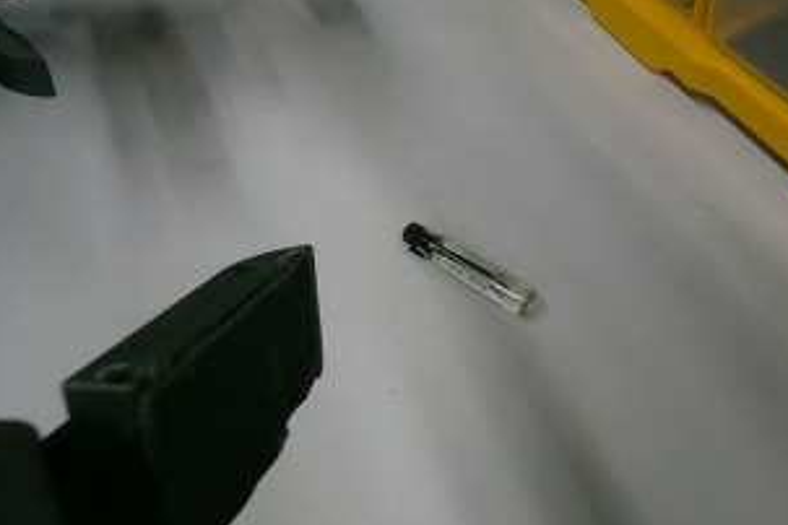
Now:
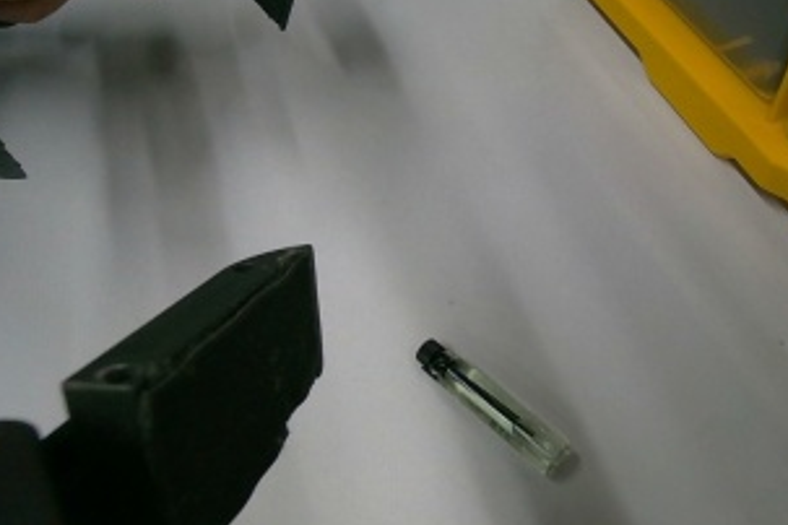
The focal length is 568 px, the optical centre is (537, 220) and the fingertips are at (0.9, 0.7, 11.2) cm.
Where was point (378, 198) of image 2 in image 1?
[360, 125]
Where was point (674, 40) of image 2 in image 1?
out of view
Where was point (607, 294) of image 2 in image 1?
[565, 183]
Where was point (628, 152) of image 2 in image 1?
[577, 74]
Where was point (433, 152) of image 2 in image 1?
[406, 86]
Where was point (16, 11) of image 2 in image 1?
out of view
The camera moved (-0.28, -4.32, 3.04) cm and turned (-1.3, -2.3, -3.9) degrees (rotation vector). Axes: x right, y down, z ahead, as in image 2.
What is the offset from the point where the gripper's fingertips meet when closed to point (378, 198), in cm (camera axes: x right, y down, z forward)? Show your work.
Same point in image 1: (360, 125)
Lens distortion: small
Without the rotation = (360, 125) rotated by (1.3, 2.3, 3.9) degrees = (391, 102)
Parallax in y = 102 − 198 = -96 px
Pixels from centre = 102 − 220 = -118 px
Depth = (focal length × move down − pixels from centre × move ahead) / parallax = (568 × (-4.32) − (-118) × 3.04) / (-96) = (-2453.76 − (-358.72)) / (-96) = -2095.04 / (-96) = 21.8 cm
Right of the camera = (x − centre x) × depth / focal length = (378 − 537) × 21.8 / 568 = -6.1 cm
Down from the camera = (y − centre y) × depth / focal length = (198 − 220) × 21.8 / 568 = -0.8 cm
Offset = (right, down, depth) − fingertips = (-6.1, -0.8, 21.8) − (0.9, 0.7, 11.2) = (-7.0, -1.5, 10.6) cm
Would closing now pinch that exact spot? no
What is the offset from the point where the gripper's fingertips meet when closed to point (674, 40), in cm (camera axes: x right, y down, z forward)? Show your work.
Same point in image 1: out of view, so can't triangulate
Estimated depth ≈ 21.8 cm
Right of the camera = (x − centre x) × depth / focal length = (674 − 537) × 21.8 / 568 = 5.3 cm
Down from the camera = (y − centre y) × depth / focal length = (40 − 220) × 21.8 / 568 = -6.9 cm
Offset = (right, down, depth) − fingertips = (5.3, -6.9, 21.8) − (0.9, 0.7, 11.2) = (4.4, -7.6, 10.6) cm
Would closing now pinch that exact spot? no
